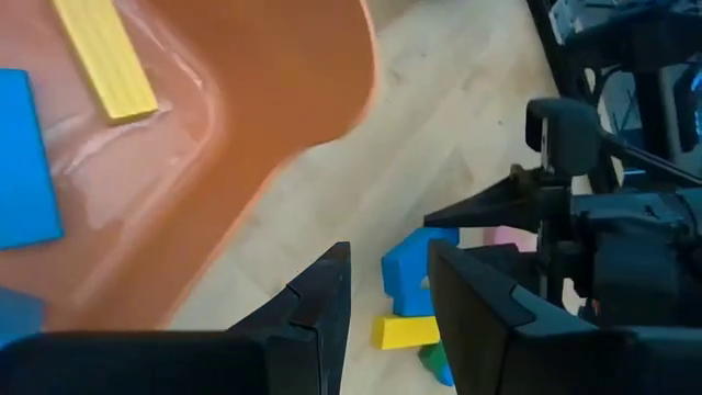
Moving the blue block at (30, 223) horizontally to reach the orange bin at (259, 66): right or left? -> right
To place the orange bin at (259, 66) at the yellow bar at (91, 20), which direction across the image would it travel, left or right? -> left
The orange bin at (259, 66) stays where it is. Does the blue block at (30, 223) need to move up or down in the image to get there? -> up
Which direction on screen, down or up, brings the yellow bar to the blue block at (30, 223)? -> down
